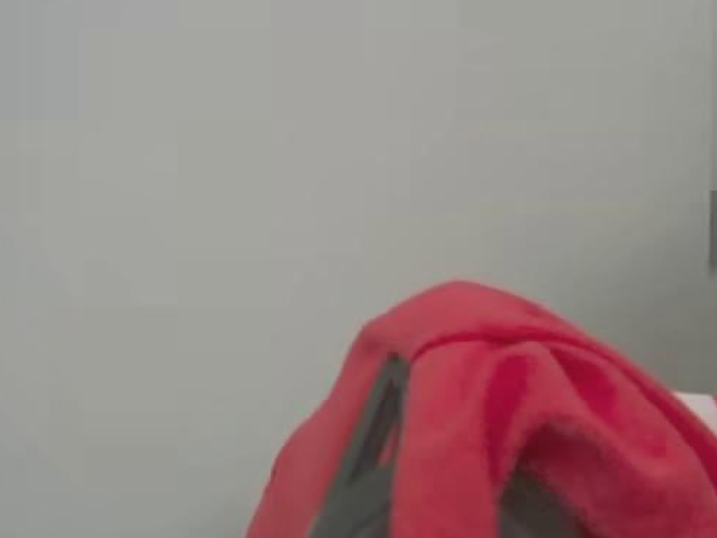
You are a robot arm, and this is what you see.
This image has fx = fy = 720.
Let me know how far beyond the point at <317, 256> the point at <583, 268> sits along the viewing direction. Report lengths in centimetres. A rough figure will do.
13cm
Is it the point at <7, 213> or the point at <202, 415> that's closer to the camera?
the point at <7, 213>
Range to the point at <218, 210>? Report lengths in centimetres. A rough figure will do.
44cm
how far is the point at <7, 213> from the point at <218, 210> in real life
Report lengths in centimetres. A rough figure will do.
11cm
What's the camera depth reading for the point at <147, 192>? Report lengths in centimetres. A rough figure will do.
42cm
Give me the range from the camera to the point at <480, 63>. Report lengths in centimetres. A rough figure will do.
48cm
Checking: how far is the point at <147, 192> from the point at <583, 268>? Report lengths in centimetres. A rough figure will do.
37cm
